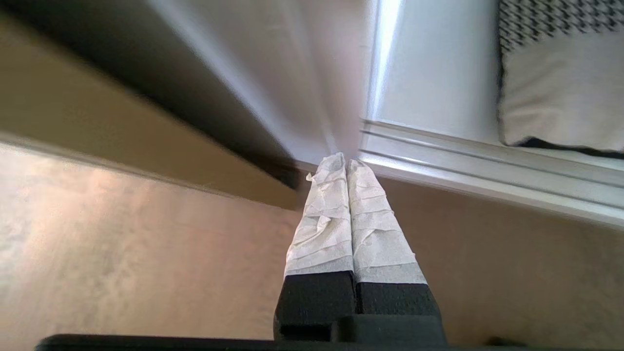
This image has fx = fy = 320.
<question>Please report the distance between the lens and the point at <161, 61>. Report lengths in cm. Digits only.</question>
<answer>24.3</answer>
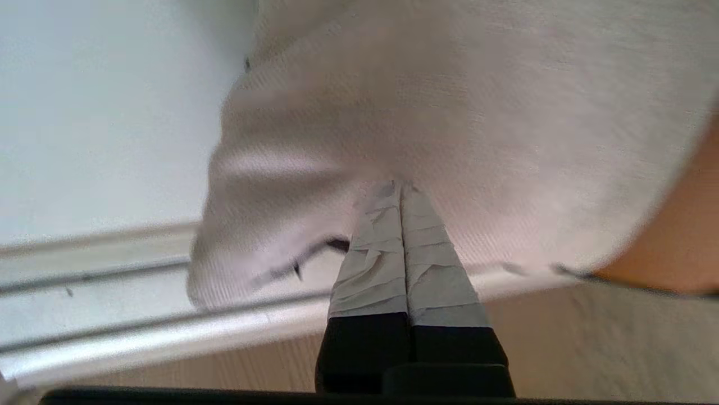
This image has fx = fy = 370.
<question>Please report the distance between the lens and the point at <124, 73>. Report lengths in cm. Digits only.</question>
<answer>23.6</answer>
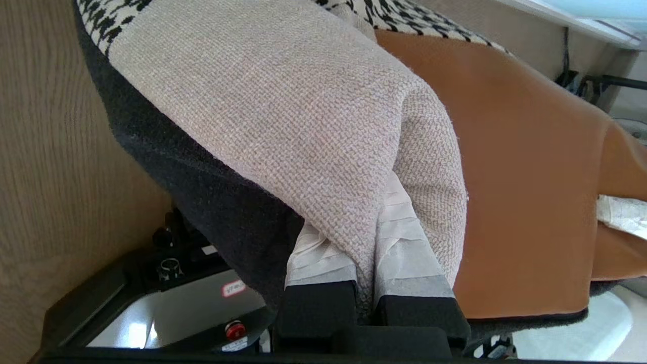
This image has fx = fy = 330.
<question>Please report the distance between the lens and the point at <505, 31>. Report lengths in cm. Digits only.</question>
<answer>114.3</answer>
